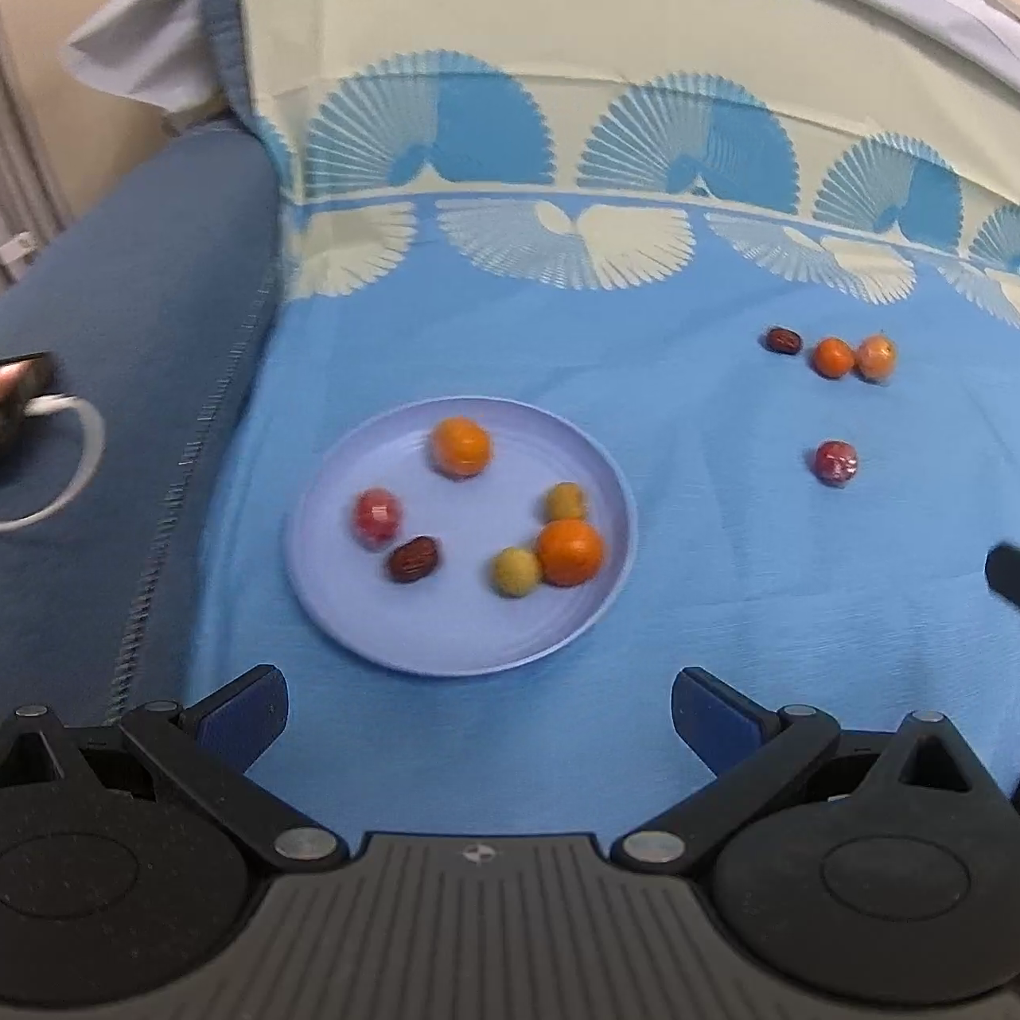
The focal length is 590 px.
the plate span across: 20.0 centimetres
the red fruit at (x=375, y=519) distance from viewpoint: 33.7 centimetres
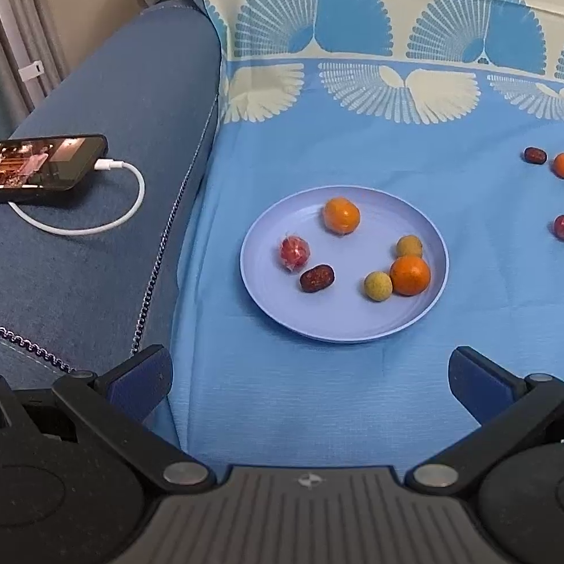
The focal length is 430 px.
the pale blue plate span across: 19.9 centimetres
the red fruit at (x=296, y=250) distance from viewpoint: 40.7 centimetres
